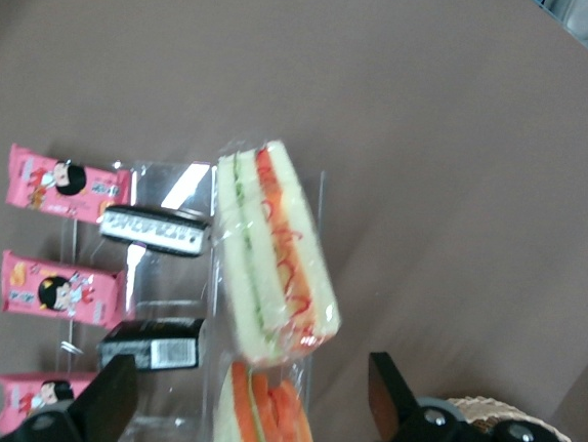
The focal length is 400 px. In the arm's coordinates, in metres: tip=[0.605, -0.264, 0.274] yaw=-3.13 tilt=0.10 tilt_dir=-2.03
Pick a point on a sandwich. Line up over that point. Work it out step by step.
Sandwich: pixel (268, 424)
Spot straight below the gripper: (258, 331)
Offset right in the image ≈ 0.004 m
Offset up in the image ≈ -0.077 m
Image right, in the arm's axes = (cos(yaw), sin(yaw)) = (cos(-3.13), sin(-3.13)) = (-1.000, -0.012)
Image up, in the arm's axes = (-sin(yaw), cos(yaw)) = (0.012, -1.000)
Move = offset right · image right + offset up · image up = 0.004 · (-1.000, -0.012) + (-0.077) · (0.012, -1.000) = (-0.005, 0.077) m
Goal = tip + move = (0.605, -0.264) + (-0.005, 0.077) = (0.600, -0.187) m
Distance to move = √((-0.005)² + 0.077²) = 0.077 m
Lined up already (within 0.02 m)? 0.077 ≥ 0.02, so no
